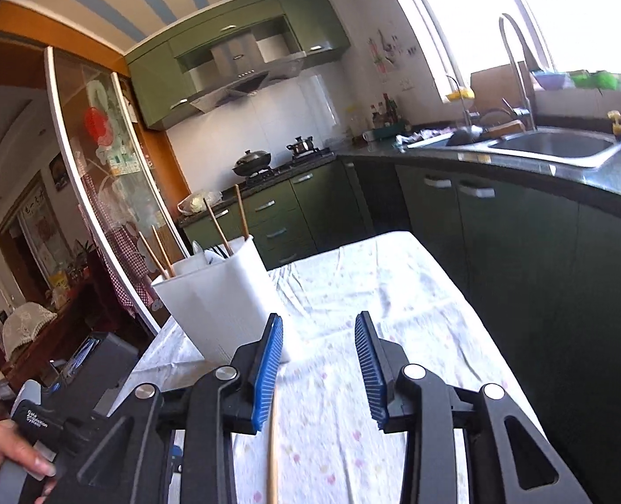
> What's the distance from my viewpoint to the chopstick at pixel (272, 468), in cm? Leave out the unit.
19.2
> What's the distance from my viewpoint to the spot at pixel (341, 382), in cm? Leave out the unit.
26.7
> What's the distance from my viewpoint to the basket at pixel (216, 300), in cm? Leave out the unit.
29.4
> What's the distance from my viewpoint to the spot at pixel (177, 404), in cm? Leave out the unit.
6.7
